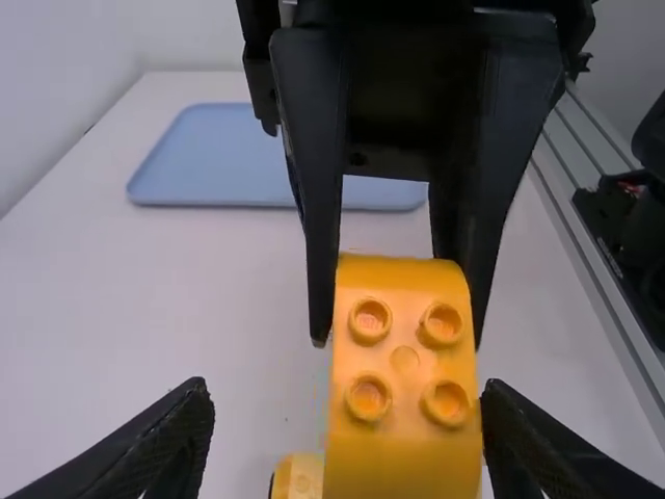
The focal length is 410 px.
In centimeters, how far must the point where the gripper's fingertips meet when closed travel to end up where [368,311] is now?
2.3

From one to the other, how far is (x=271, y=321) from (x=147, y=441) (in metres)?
0.315

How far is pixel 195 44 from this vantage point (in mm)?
784

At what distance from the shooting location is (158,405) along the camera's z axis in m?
0.076

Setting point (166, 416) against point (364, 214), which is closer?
point (166, 416)

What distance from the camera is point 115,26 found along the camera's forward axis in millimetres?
719

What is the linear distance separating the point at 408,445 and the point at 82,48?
79.6 cm

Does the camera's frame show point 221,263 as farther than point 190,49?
No

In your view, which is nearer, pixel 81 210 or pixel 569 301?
pixel 569 301

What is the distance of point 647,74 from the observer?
2.364ft

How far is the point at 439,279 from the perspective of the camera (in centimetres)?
9.4

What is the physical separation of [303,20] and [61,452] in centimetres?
34.3

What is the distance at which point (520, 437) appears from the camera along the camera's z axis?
7.3 centimetres

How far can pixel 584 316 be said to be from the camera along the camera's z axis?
37.9cm

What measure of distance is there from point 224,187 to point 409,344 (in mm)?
477

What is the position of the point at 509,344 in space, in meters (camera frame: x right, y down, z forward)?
(0.149, 0.081, 0.358)

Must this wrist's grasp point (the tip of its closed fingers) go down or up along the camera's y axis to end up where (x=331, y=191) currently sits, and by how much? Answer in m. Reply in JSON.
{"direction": "up", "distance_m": 0.049}

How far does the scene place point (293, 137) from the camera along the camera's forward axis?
98 mm

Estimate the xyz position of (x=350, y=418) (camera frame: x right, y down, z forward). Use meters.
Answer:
(0.002, 0.033, 0.080)

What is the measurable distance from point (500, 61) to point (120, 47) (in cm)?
84.2

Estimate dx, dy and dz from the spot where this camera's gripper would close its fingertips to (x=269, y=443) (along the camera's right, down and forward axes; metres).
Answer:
(-0.054, 0.106, 0.205)

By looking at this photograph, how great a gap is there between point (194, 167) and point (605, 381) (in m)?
0.524

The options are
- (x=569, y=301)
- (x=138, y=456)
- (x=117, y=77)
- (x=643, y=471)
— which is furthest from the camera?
(x=117, y=77)

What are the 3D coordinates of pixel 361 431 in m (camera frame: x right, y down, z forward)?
(0.004, 0.035, 0.079)

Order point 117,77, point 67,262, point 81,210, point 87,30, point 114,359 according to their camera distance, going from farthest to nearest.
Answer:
point 117,77, point 87,30, point 81,210, point 67,262, point 114,359

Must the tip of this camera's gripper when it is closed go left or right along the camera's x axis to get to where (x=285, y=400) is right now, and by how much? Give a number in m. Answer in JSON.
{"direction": "left", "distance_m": 0.045}

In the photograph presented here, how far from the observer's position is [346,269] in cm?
9.5
